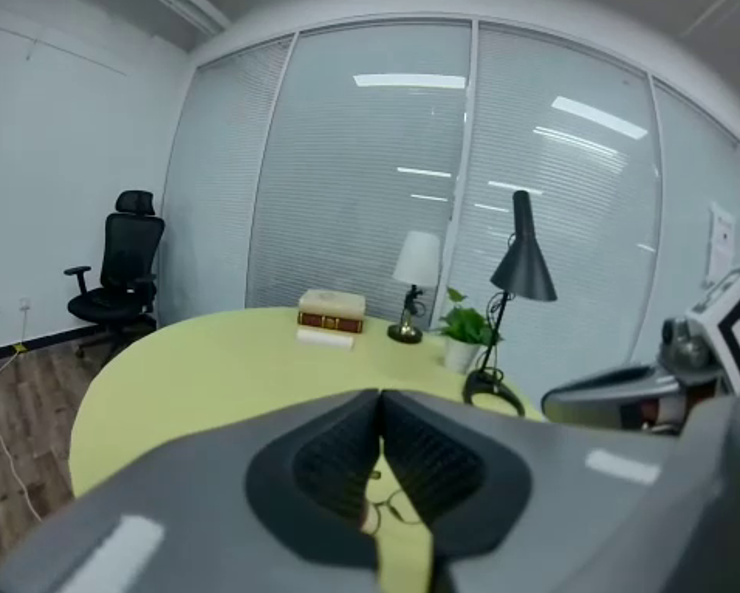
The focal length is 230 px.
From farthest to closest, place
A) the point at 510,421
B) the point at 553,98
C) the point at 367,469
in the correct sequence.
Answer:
the point at 553,98, the point at 367,469, the point at 510,421

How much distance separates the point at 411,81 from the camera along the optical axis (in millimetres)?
893

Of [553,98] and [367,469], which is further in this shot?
[553,98]

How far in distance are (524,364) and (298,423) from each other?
1.237 m

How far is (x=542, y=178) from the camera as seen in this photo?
0.831 metres

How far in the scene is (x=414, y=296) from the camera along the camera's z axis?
0.818 m

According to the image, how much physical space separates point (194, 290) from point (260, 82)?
5.172 ft

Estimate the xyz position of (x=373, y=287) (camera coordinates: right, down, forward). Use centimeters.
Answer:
(1.9, -4.4, 112.4)

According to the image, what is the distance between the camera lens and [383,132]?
984mm

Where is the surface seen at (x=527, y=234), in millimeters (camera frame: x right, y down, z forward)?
(350, -132, 448)

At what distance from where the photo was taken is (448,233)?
98.7 cm

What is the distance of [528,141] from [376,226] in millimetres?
839

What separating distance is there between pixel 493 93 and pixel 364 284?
1.154 m

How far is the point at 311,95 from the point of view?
1041mm

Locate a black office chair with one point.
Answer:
[119, 271]

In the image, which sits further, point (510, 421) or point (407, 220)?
point (407, 220)

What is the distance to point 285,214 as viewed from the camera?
1.195m

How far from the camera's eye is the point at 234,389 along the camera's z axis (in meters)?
0.415
